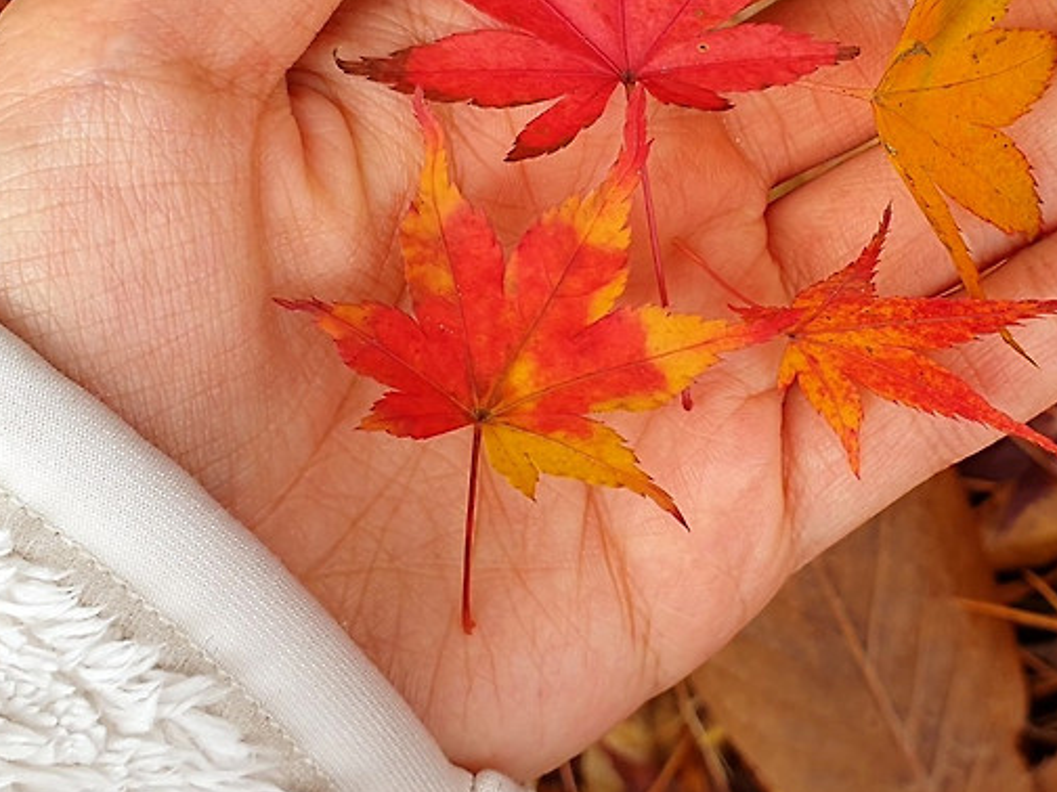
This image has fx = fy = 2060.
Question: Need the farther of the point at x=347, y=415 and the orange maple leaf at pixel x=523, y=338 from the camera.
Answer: The point at x=347, y=415

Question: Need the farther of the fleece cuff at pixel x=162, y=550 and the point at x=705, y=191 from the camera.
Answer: The point at x=705, y=191

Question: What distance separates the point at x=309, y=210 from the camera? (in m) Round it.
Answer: 0.27 meters

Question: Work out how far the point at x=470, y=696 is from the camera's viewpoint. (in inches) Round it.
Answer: 11 inches

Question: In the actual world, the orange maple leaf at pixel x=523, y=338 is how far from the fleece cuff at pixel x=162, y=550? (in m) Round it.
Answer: 0.05 meters

